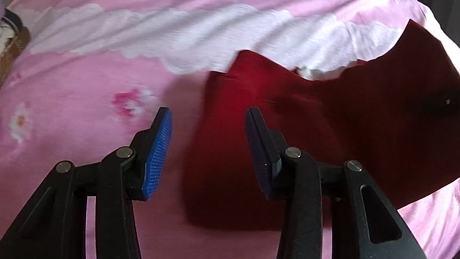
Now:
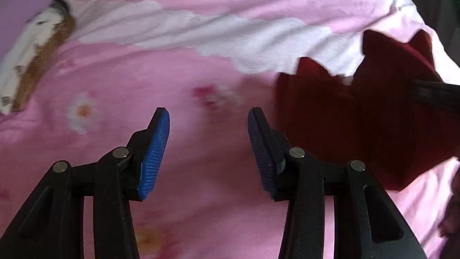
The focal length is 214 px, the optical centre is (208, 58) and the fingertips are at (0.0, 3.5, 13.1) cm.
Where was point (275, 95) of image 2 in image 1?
[203, 98]
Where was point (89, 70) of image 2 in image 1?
[30, 80]
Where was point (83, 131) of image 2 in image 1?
[20, 140]
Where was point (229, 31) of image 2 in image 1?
[163, 27]
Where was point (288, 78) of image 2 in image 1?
[217, 78]
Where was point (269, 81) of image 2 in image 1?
[200, 83]
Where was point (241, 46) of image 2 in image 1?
[171, 43]
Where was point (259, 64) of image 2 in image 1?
[191, 63]
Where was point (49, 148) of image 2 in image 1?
out of view
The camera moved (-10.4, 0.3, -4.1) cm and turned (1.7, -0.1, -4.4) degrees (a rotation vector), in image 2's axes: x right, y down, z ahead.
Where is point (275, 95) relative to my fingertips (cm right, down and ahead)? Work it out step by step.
In image 1: (203, 98)
Lens distortion: small
Without the rotation = (203, 98) rotated by (-1.7, 0.1, 4.4) degrees = (200, 104)
Parallax in x = 200 - 275 = -75 px
Pixels from centre = 200 - 208 = -8 px
Depth = (focal length × move right - pixels from centre × move ahead) / parallax = (214 × (-10.4) - (-8) × (-4.1)) / (-75) = (-2225.6 - 32.8) / (-75) = -2258.4 / (-75) = 30.1 cm
Right of the camera ≈ 9.9 cm
Down from the camera ≈ 5.4 cm
From the fingertips = (right, down, depth) - fingertips = (9.9, 5.4, 30.1) - (0.0, 3.5, 13.1) = (9.9, 1.9, 17.0) cm
Would the fingertips close on that exact spot? no
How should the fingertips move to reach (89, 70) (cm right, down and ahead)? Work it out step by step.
In image 1: (30, 80)
Lens distortion: too large to triangulate
Depth ≈ 29.6 cm
Right of the camera ≈ -18.4 cm
Down from the camera ≈ 1.8 cm
From the fingertips = (right, down, depth) - fingertips = (-18.4, 1.8, 29.6) - (0.0, 3.5, 13.1) = (-18.4, -1.7, 16.5) cm
Would the fingertips close on that exact spot? no
